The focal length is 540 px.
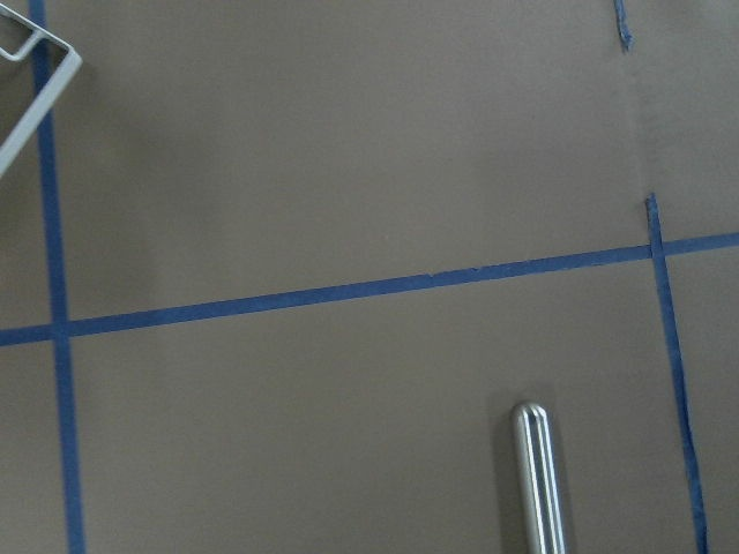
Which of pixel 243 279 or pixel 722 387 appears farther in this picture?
pixel 722 387

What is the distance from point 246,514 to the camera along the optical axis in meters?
0.334

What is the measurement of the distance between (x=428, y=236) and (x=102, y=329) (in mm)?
216

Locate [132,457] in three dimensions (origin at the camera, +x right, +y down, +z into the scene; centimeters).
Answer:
(-14.6, 10.9, 32.8)

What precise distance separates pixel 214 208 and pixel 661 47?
0.342 metres

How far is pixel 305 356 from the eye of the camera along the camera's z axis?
34.6 cm

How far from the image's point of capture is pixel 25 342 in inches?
12.85

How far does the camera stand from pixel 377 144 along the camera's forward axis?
363 millimetres

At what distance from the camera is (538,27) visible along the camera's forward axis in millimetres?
384

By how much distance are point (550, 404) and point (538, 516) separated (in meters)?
0.071

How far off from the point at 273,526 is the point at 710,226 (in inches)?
14.41

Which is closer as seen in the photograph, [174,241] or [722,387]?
[174,241]

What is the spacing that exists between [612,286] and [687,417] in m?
0.105

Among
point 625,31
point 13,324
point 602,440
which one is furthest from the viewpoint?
point 625,31

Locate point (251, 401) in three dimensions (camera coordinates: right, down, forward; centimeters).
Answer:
(-7.5, 7.6, 34.0)

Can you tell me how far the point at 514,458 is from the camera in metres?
0.357

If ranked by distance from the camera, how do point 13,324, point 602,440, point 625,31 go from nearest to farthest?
1. point 13,324
2. point 602,440
3. point 625,31

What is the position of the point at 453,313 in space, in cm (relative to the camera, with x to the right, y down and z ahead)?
(5.6, 2.2, 36.0)

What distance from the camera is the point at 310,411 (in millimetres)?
343

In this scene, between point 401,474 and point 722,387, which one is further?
point 722,387

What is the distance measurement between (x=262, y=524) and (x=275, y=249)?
173 mm

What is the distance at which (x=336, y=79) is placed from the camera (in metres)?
0.363

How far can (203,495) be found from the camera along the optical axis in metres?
0.332
